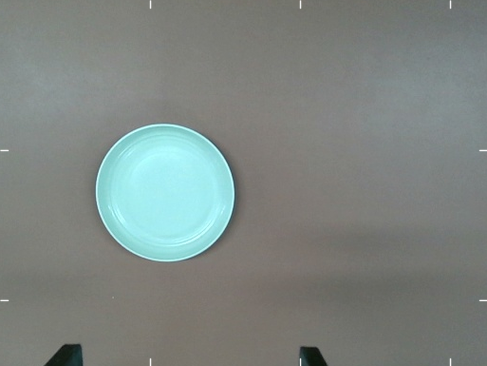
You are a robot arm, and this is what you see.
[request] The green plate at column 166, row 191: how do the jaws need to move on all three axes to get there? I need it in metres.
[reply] 0.063 metres left, 0.059 metres up, 0.394 metres forward
